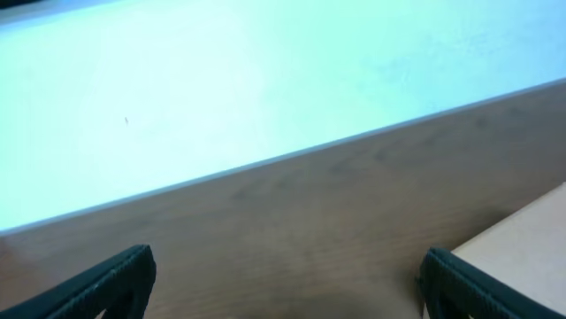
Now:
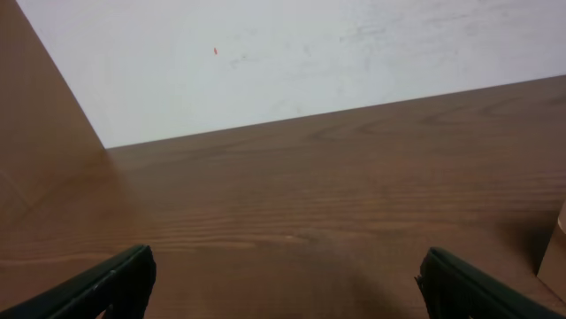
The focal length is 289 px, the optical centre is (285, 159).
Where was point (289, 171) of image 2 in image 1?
[220, 240]
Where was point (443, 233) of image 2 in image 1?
[356, 291]
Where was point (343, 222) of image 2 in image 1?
[275, 294]
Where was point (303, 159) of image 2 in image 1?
[232, 223]
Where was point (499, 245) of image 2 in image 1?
[396, 296]
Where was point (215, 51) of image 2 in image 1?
[127, 121]
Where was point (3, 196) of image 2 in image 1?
out of view
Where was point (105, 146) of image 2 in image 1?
out of view
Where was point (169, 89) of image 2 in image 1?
[78, 162]
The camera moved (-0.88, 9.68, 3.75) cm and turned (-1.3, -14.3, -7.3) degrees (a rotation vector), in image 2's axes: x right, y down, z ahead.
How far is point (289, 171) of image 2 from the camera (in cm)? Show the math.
Same point in image 1: (220, 240)
Lens distortion: small
Corrected for the turn = (220, 240) rotated by (1.3, 14.3, 7.3) degrees = (284, 227)
Disparity in y = 227 - 171 = 56 px
Pixels from centre = 227 - 159 = 68 px
Depth = (focal length * move down - pixels from centre * move ahead) / disparity = (289 * 9.68 - 68 * 3.75) / 56 = (2797.52 - 255) / 56 = 2542.52 / 56 = 45.4 cm
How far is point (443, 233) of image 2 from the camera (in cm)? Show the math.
Same point in image 1: (356, 291)
Lens distortion: small
Corrected for the turn = (356, 291) rotated by (1.3, 14.3, 7.3) degrees = (418, 308)
Disparity in y = 308 - 233 = 75 px
Pixels from centre = 308 - 159 = 149 px
Depth = (focal length * move down - pixels from centre * move ahead) / disparity = (289 * 9.68 - 149 * 3.75) / 75 = (2797.52 - 558.75) / 75 = 2238.77 / 75 = 29.9 cm
